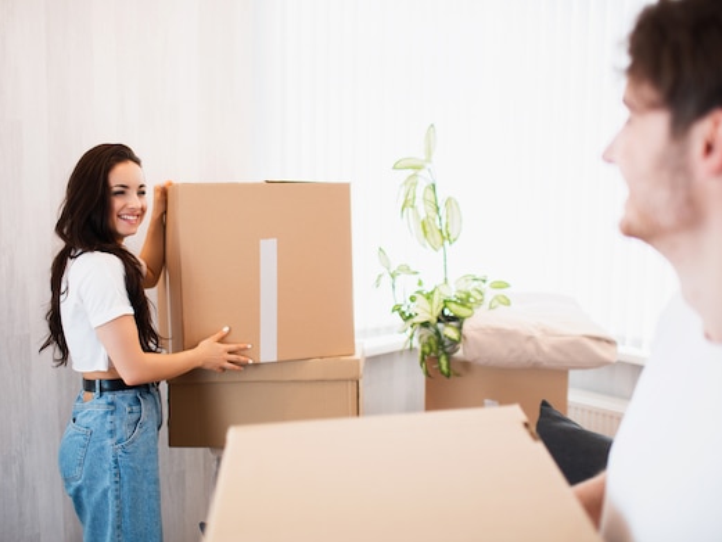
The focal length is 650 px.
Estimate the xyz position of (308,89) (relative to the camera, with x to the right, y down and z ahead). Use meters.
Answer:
(-0.18, -0.62, 2.22)

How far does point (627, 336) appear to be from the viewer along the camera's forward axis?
2363 mm

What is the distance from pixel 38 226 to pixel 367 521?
1.62 m

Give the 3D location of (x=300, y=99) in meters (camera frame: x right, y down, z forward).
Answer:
(-0.21, -0.58, 2.21)

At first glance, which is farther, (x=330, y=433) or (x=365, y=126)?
(x=365, y=126)

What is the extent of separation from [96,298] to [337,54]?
1.24 m

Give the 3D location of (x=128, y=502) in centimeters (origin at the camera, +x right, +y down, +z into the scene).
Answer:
(-55, 54, 154)

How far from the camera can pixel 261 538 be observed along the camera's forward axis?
0.52 meters

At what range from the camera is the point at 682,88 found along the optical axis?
0.62 m

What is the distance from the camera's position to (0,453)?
186cm

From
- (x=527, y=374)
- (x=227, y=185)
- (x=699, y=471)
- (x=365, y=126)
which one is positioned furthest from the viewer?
(x=365, y=126)

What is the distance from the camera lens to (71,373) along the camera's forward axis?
1.92 m

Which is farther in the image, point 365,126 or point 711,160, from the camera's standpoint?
point 365,126

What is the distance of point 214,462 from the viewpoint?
2.16m

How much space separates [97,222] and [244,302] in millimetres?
413

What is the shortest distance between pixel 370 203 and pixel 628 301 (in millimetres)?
1012

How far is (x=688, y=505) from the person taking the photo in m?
0.61

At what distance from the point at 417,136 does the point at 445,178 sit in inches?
8.3

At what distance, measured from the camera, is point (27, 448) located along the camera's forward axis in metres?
1.89

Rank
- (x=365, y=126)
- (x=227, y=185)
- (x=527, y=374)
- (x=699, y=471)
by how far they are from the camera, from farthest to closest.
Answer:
(x=365, y=126) → (x=527, y=374) → (x=227, y=185) → (x=699, y=471)

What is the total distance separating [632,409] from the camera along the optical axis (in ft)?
2.60

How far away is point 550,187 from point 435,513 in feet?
6.88

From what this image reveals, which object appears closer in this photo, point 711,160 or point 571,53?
point 711,160
